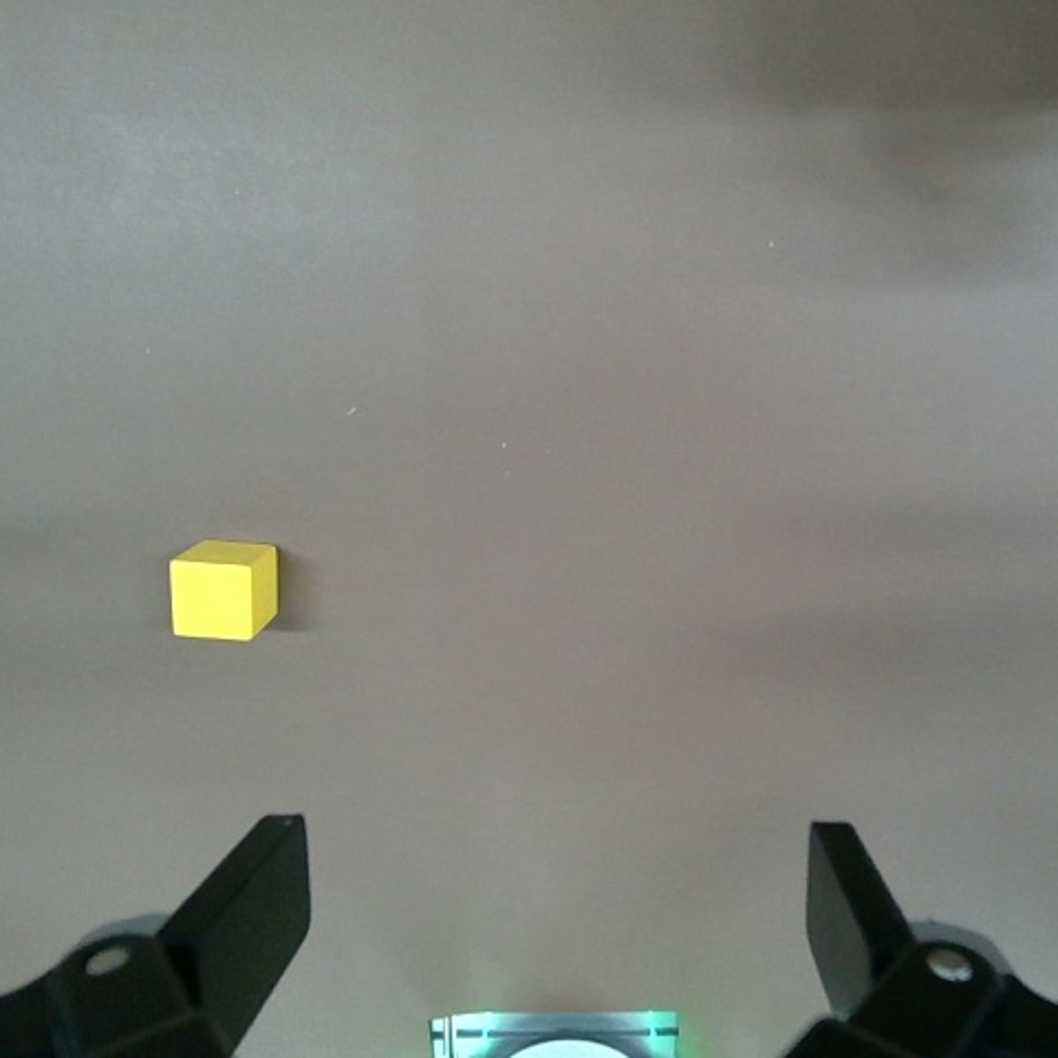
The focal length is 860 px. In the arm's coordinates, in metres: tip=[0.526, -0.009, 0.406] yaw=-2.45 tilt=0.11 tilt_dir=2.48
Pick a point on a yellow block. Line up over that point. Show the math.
Yellow block: pixel (223, 578)
Spot straight below the gripper: (584, 483)
Gap right in the picture ≈ -0.222 m
Gap up in the picture ≈ -0.047 m
Picture right, in the arm's axes = (cos(yaw), sin(yaw)) = (cos(-2.45), sin(-2.45)) = (-0.770, -0.638)
Picture up, in the arm's axes = (-sin(yaw), cos(yaw)) = (0.638, -0.770)
Move = gap right * picture right + gap up * picture up = -0.222 * (-0.770, -0.638) + (-0.047) * (0.638, -0.770) = (0.141, 0.178) m
Target = tip + move = (0.526, -0.009) + (0.141, 0.178) = (0.667, 0.169) m
Distance to move = sqrt(0.141^2 + 0.178^2) = 0.227 m
Lined up before the move (within 0.02 m)? 0.227 >= 0.02, so no
